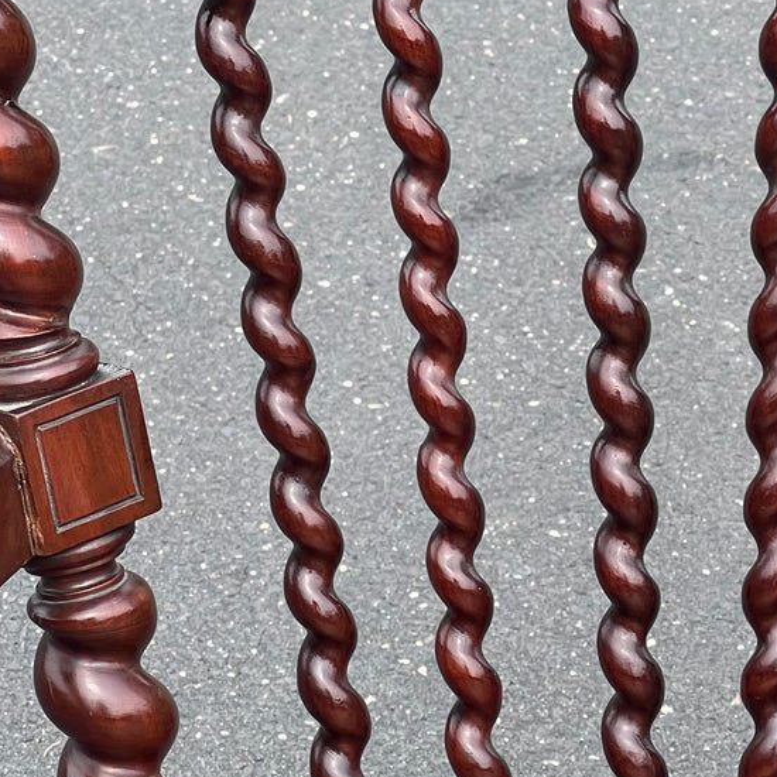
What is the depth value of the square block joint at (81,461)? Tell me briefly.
Roughly 45.2in from the viewpoint.
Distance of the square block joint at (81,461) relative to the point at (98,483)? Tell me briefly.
They're about 0.4in apart.
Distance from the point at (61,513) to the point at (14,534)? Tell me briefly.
roughly 0.8in
